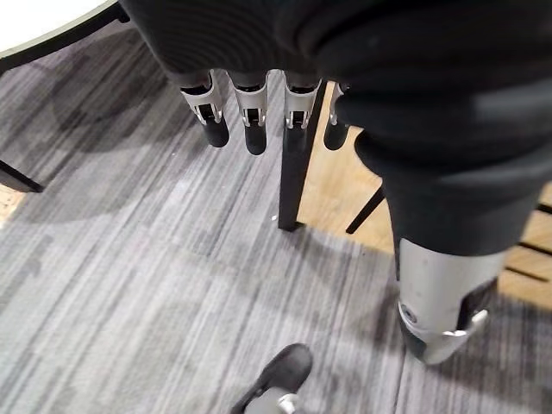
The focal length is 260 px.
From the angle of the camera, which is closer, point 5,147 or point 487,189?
point 487,189

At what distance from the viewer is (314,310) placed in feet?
1.93

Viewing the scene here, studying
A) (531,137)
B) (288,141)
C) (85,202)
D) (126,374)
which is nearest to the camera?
(531,137)

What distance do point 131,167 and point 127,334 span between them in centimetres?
43.9

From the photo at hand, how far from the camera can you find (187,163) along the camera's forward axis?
0.74 meters

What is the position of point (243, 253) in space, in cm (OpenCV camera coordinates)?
(-9.7, 9.3, 63.8)

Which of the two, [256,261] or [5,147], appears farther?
[5,147]

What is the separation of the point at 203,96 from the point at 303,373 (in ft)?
1.77

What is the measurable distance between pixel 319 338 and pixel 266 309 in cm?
13.2

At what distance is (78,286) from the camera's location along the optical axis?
23.98 inches

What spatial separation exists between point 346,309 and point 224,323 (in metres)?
0.27

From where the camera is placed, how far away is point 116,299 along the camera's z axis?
597 millimetres

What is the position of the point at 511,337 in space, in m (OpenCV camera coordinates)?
(0.505, 0.272, 0.577)

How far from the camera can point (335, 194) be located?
1.502ft

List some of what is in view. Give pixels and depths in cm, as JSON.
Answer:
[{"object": "white round table", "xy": [53, 21], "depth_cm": 41.0}]

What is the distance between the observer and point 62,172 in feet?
2.41

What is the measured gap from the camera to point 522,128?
6.1 cm

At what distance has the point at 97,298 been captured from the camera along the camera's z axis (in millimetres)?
598
